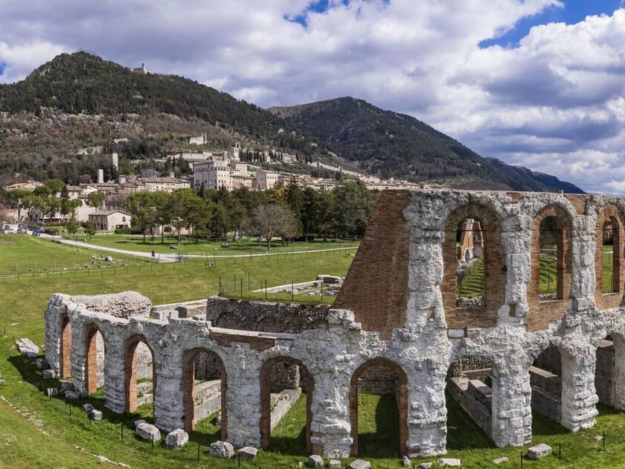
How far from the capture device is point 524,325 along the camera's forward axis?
21.6 metres

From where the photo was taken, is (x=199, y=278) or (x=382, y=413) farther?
(x=199, y=278)

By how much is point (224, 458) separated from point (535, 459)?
37.6 feet

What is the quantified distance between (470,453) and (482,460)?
703 millimetres

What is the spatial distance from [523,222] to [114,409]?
1952 centimetres

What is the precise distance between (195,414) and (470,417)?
12.5m

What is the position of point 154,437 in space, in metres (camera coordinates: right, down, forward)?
(-6.34, 8.12, 21.13)

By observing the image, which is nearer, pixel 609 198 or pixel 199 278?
pixel 609 198

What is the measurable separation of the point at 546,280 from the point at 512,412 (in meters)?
28.9

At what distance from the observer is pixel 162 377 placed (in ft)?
73.0

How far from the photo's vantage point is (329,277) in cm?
5517

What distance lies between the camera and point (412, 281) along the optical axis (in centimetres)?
2051

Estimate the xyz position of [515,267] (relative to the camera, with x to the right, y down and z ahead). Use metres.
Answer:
(7.89, 1.29, 21.30)

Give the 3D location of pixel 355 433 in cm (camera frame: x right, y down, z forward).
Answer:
(161, 758, 2050)

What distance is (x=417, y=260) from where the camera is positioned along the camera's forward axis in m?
20.5

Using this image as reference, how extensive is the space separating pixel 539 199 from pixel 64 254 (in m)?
64.0

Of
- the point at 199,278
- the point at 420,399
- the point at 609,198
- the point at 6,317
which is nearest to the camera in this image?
the point at 420,399

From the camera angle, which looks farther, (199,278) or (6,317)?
(199,278)

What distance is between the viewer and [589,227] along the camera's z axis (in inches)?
915

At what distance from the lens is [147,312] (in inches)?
1324

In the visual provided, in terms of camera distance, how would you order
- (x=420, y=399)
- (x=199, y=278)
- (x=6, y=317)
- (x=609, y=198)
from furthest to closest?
(x=199, y=278) → (x=6, y=317) → (x=609, y=198) → (x=420, y=399)

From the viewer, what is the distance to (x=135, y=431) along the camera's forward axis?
21.9 metres

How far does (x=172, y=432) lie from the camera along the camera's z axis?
20.9m
